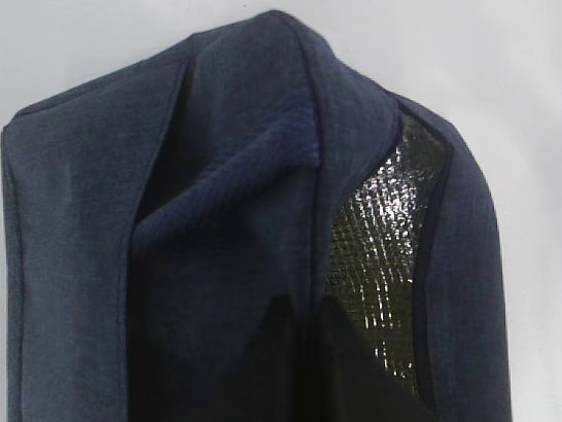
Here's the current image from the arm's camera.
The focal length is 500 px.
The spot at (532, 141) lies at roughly 47.1 centimetres from the camera.
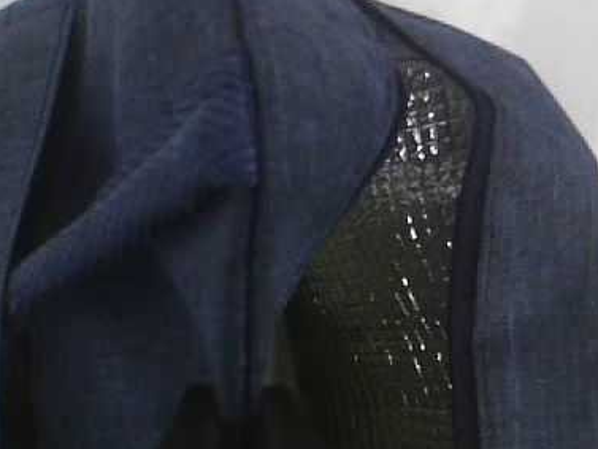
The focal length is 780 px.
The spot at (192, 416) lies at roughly 10.3 centimetres from the camera.
